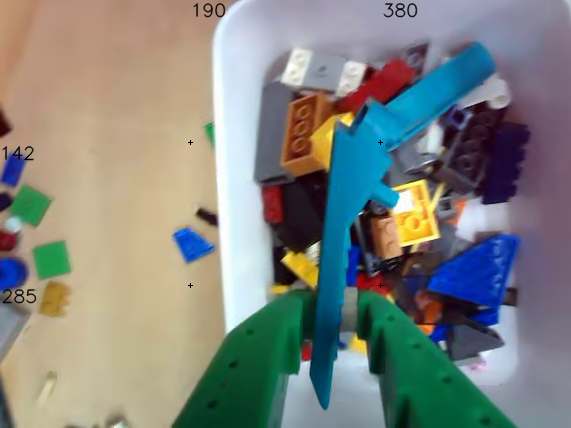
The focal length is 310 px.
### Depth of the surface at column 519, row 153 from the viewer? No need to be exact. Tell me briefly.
About 8 in from the camera.

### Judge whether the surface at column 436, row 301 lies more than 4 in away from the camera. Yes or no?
Yes

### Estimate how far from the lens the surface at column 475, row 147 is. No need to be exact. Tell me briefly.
Looks like 8 in.

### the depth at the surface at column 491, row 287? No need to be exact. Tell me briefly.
The surface at column 491, row 287 sits about 8 in away.

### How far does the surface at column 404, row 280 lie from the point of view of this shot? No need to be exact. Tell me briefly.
Its depth is about 8 in.

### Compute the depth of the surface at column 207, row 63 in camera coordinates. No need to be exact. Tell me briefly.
Maybe 11 in.

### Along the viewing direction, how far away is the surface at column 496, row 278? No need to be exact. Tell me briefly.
Depth: 8 in.

